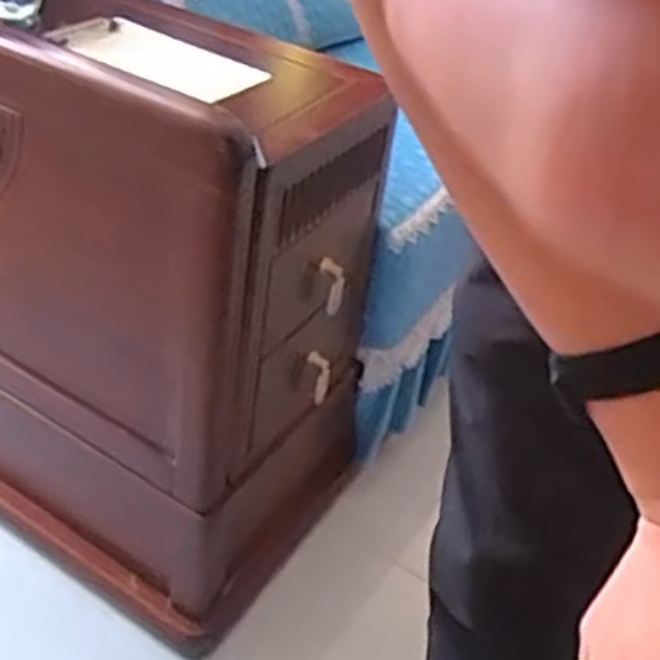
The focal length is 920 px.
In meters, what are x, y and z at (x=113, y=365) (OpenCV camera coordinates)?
(-0.242, 0.039, 1.022)

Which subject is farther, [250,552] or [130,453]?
[250,552]

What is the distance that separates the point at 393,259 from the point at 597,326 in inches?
29.94

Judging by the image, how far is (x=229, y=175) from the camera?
0.763 metres

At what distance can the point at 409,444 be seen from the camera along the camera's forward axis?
138.8 centimetres

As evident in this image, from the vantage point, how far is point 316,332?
1.069 metres

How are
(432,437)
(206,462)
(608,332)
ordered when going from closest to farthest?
1. (608,332)
2. (206,462)
3. (432,437)

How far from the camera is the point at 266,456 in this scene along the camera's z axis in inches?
43.09

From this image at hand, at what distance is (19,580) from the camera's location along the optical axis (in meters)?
1.269

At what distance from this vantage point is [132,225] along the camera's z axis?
0.997 metres

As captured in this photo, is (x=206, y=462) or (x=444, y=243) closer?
(x=206, y=462)

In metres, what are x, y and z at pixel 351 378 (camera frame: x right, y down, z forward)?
(0.027, 0.062, 1.237)

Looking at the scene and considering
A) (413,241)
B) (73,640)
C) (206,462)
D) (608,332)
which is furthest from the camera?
(73,640)

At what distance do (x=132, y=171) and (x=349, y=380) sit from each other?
0.421 m

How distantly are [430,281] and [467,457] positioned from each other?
61.8 cm

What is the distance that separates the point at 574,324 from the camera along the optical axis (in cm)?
39.3

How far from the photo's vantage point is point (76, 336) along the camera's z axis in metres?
1.000

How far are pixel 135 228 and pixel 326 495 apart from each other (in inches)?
18.97

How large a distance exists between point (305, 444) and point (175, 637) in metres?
0.273

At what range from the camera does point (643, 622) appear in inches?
15.28

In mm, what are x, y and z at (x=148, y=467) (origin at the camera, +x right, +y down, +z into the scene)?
(-204, 152, 1047)

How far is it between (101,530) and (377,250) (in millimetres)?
515

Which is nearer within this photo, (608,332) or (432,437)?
(608,332)
